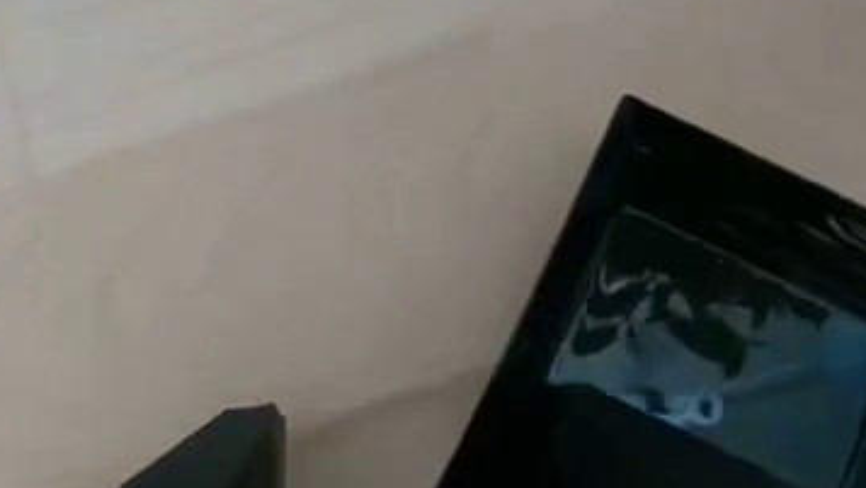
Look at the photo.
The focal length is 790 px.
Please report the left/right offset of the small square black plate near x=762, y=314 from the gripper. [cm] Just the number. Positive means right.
4.7
